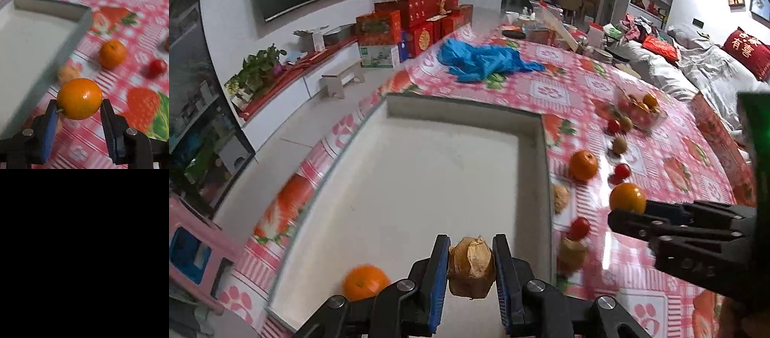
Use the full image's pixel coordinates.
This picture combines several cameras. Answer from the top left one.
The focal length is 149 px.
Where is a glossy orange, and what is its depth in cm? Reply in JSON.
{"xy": [79, 98], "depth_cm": 10.4}
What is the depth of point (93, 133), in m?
0.156
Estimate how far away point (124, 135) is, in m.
0.074
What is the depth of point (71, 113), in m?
0.106
